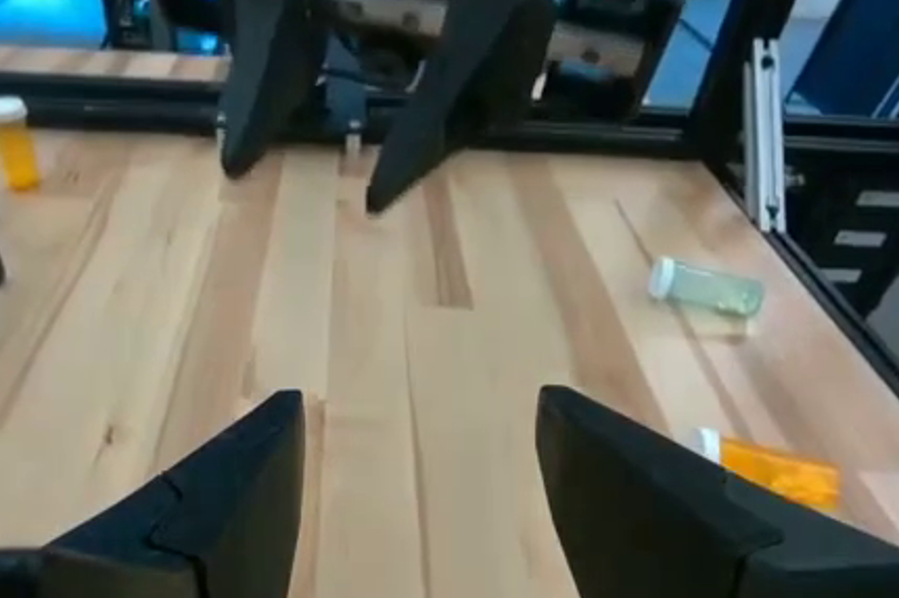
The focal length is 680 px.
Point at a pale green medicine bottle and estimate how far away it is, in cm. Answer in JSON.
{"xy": [682, 283], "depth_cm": 42.9}
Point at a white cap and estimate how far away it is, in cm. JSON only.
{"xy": [5, 107], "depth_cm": 45.8}
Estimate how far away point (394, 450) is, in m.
0.326
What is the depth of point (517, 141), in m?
0.583
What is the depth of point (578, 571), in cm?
9.2
